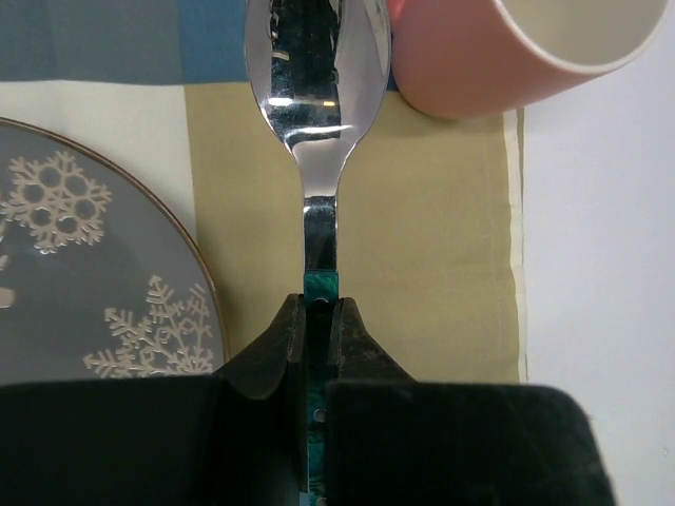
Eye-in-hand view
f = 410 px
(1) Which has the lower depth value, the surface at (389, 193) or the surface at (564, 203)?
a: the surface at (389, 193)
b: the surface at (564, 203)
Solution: a
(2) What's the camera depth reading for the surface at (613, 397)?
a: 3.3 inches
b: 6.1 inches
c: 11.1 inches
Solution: c
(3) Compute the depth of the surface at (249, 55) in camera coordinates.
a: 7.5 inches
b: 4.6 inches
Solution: b
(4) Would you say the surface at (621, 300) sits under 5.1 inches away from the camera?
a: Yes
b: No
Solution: b
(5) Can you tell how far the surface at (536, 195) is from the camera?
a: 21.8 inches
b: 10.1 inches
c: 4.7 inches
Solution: b
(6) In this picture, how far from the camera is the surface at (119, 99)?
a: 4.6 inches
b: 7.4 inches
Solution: b
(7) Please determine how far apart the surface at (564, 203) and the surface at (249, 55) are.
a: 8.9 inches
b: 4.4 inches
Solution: a
